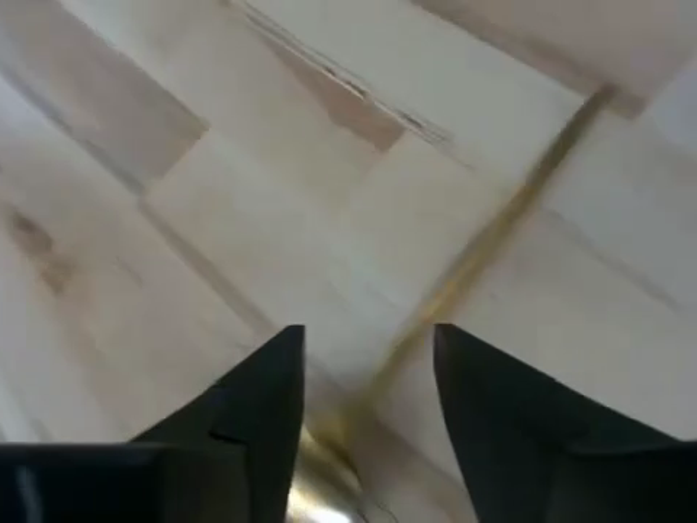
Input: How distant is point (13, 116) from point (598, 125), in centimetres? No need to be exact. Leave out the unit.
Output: 24
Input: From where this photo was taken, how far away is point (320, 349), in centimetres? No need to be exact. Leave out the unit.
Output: 15
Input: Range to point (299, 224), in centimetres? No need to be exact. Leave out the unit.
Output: 16
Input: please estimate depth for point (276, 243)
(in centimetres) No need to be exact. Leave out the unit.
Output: 16
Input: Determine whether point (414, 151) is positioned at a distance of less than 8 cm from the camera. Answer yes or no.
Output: no
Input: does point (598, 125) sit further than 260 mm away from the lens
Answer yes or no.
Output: no
